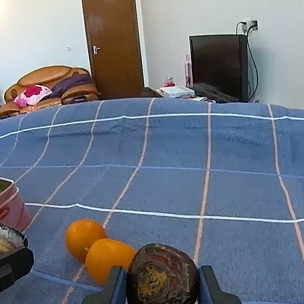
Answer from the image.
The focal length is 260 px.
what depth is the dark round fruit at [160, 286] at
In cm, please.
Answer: about 9.7 cm
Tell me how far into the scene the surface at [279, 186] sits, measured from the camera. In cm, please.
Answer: about 26.1 cm
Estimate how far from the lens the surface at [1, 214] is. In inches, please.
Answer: about 8.3 in
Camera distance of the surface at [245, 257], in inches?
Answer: about 6.9 in
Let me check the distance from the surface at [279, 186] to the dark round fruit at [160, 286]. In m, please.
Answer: about 0.216 m
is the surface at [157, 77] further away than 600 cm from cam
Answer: no
